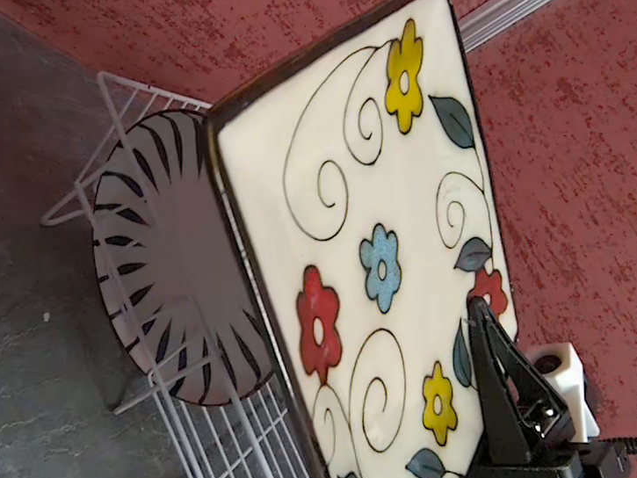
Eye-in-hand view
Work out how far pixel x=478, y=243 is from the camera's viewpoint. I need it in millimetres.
336 millimetres
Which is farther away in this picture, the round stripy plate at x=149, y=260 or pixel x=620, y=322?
pixel x=620, y=322
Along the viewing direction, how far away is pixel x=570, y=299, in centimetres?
77.4 centimetres
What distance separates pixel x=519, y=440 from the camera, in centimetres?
31.6 centimetres
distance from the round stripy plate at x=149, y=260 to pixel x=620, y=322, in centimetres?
57.1 centimetres
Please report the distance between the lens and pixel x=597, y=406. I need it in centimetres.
74.5 centimetres
